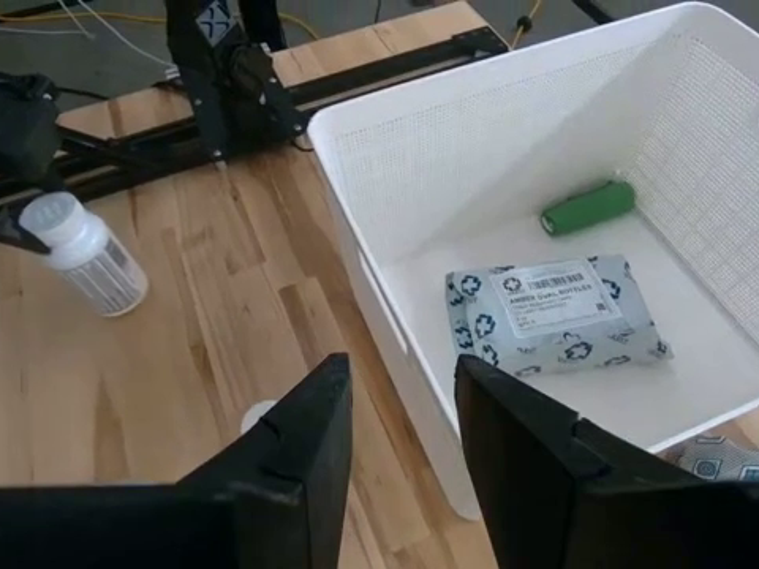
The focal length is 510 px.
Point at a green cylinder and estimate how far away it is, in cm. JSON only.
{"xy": [587, 206], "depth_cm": 56.1}
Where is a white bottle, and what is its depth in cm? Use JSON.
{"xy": [92, 260], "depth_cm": 47.5}
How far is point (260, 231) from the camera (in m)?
0.599
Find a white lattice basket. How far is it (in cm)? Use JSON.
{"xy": [511, 143], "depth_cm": 47.8}
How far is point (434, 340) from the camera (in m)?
0.510
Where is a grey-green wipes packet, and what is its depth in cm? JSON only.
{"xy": [554, 313], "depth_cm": 46.9}
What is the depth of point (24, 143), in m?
0.352
